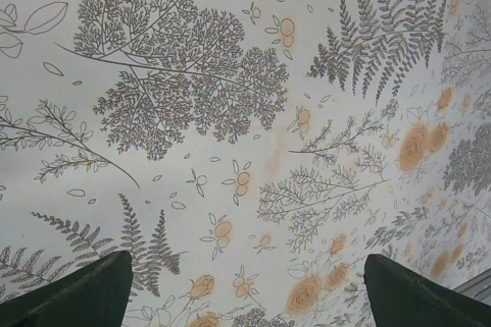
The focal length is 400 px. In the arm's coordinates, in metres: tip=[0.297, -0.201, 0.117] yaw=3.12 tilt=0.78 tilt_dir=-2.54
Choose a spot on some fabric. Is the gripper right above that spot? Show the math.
Fabric: at (255, 127)
Where the gripper would land: (136, 185)
Offset right in the image ≈ 0.081 m
Offset up in the image ≈ 0.020 m
Image right, in the arm's axes = (cos(yaw), sin(yaw)) = (cos(3.12), sin(3.12)) = (-1.000, 0.022)
Image up, in the arm's axes = (-sin(yaw), cos(yaw)) = (-0.022, -1.000)
Move = offset right × image right + offset up × image up = 0.081 × (-1.000, 0.022) + 0.020 × (-0.022, -1.000) = (-0.081, -0.018) m
Goal = tip + move = (0.297, -0.201) + (-0.081, -0.018) = (0.216, -0.219) m
Distance to move = √((-0.081)² + (-0.018)²) = 0.083 m
Lined up (within 0.02 m)? 0.083 ≥ 0.02, so no
